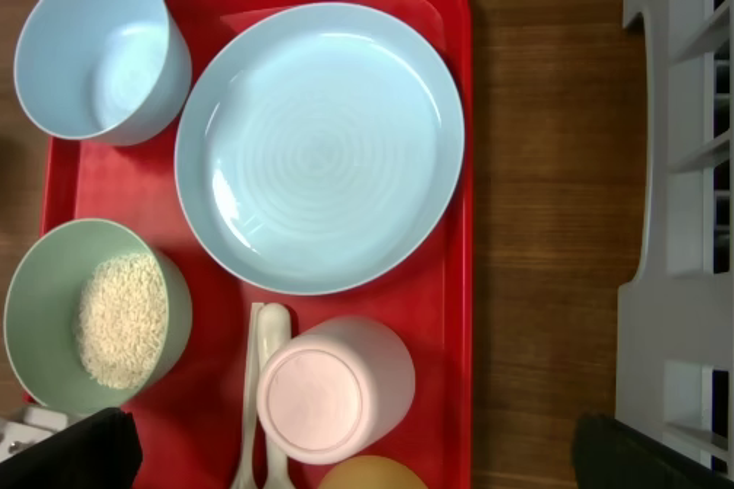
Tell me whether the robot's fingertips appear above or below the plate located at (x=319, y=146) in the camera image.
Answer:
Below.
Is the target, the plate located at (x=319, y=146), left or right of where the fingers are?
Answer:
Left.
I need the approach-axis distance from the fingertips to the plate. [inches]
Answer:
9.5 inches.
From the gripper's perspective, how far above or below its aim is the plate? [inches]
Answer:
Up 0.4 inches.
